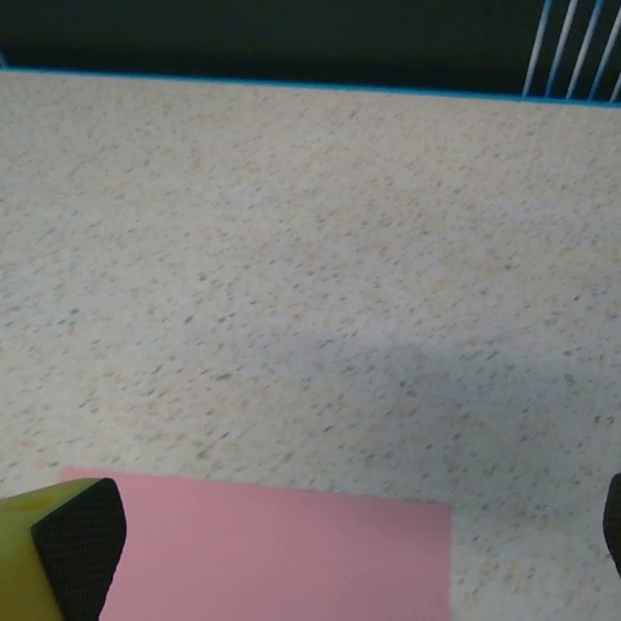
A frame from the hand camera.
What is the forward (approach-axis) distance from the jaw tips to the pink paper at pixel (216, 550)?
8.7 centimetres
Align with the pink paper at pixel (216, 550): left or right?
Left
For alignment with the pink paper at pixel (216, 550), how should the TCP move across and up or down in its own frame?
6.5 centimetres left / 12.2 centimetres down
